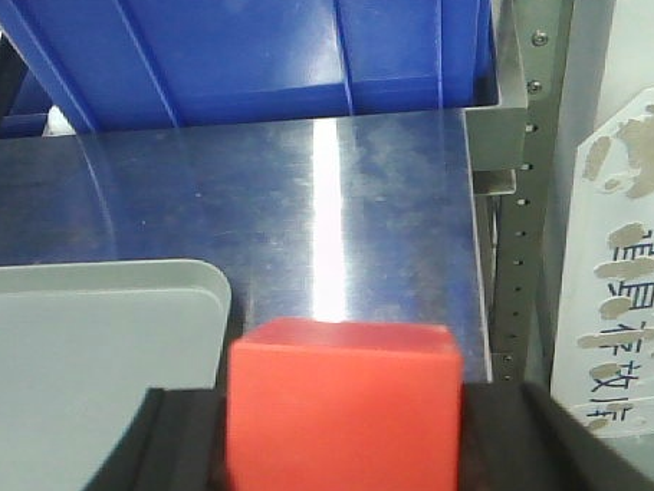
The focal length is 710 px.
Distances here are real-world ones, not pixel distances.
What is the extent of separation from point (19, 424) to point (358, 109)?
0.304m

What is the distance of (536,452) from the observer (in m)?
0.097

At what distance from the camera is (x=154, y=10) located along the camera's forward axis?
452 millimetres

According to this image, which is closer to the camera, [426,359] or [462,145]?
[426,359]

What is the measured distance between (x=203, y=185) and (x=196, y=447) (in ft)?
1.303

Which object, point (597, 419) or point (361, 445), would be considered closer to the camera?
point (361, 445)

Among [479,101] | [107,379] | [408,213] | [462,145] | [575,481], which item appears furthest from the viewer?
[479,101]

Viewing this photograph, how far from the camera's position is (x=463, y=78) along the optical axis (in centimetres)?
50.0

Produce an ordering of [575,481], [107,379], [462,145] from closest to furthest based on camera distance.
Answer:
1. [575,481]
2. [107,379]
3. [462,145]

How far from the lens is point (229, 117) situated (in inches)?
20.98

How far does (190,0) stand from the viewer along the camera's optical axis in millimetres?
445

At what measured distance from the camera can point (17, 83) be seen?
2.176ft

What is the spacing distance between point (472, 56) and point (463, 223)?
129 millimetres

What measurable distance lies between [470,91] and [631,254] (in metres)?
0.472

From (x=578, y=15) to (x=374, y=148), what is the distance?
1.250 ft

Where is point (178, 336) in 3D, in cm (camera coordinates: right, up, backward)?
(-8.1, -5.0, -39.4)

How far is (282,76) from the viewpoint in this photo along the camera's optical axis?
0.498 meters

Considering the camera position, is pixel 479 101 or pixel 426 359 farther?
pixel 479 101

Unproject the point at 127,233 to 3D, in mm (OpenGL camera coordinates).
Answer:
(-129, 8, -462)

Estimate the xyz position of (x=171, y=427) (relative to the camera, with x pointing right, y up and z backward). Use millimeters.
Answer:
(-22, -26, -103)

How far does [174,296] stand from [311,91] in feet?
0.608

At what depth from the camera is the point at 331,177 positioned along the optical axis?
0.471m

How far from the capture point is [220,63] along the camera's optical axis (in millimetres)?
489
